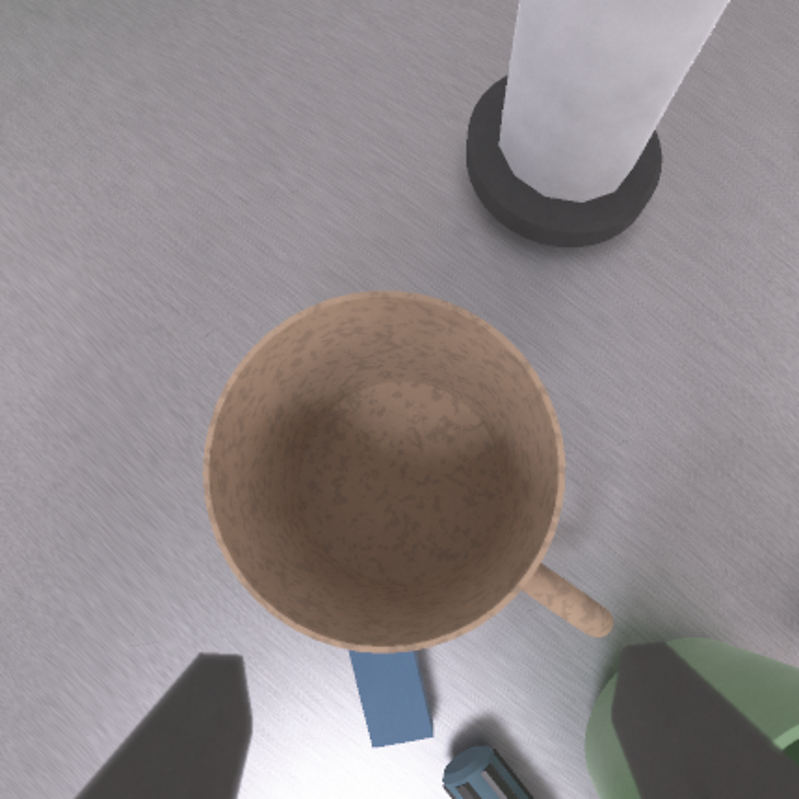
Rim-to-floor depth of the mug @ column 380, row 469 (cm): 9.3 cm
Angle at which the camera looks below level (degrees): 81 degrees
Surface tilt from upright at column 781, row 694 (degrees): 1 degree
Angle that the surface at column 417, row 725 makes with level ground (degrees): 0 degrees
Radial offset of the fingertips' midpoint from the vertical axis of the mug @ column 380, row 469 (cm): 3.8 cm
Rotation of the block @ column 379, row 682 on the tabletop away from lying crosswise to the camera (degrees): 78 degrees
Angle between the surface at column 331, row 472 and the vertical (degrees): 90 degrees
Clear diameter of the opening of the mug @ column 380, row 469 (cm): 9.6 cm
